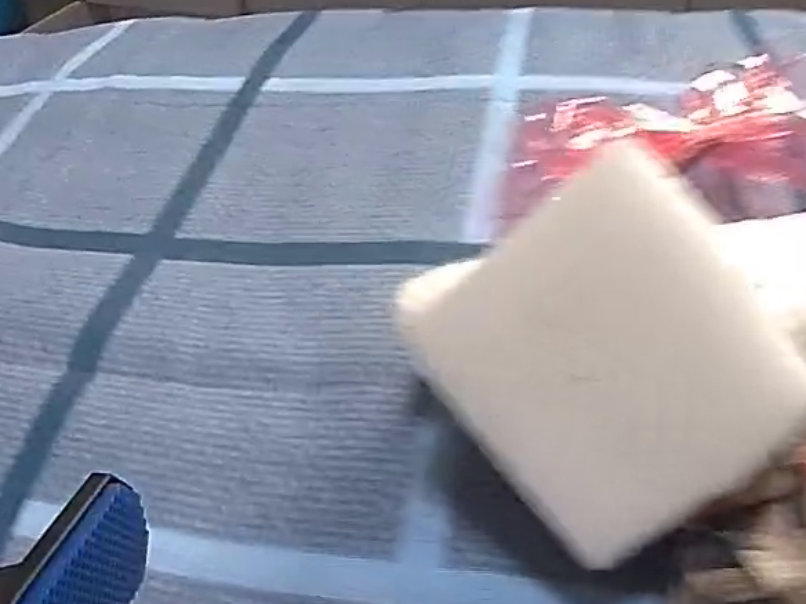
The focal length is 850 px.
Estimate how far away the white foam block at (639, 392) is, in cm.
14.7
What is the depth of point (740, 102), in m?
0.251
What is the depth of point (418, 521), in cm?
17.7
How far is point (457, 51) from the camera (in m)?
0.354
